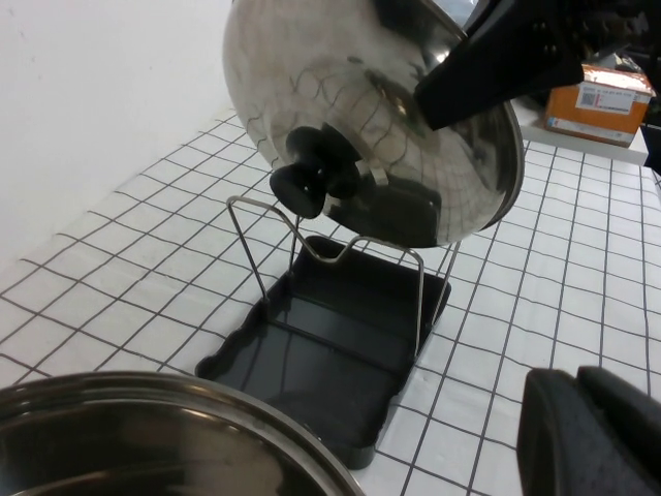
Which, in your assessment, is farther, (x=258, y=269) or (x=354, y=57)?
(x=258, y=269)

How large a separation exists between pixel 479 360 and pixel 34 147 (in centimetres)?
40.6

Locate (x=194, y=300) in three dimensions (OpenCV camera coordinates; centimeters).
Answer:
(-11.3, 3.7, 53.4)

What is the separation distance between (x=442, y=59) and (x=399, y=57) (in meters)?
0.020

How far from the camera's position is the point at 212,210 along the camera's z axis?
66.3cm

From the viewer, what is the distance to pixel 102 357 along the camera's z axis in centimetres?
46.6

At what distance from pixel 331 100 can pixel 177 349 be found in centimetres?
25.3

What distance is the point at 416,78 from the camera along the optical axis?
11.48 inches

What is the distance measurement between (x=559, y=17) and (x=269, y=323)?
13.47 inches

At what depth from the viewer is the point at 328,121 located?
12.78 inches

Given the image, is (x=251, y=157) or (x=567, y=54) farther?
(x=251, y=157)

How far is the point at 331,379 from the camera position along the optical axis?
0.473 meters

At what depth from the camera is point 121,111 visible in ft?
2.017

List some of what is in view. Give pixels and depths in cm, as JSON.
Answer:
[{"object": "lid", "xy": [341, 72], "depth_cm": 30.5}, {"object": "orange box", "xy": [599, 98], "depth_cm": 88.6}, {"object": "dark grey rack", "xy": [309, 377], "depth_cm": 47.2}]

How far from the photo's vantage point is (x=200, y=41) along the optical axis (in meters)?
0.721

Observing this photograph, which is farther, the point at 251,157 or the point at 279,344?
the point at 251,157

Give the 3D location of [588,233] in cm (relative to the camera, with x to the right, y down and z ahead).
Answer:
(30.2, -2.7, 72.5)

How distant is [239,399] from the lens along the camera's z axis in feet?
0.937
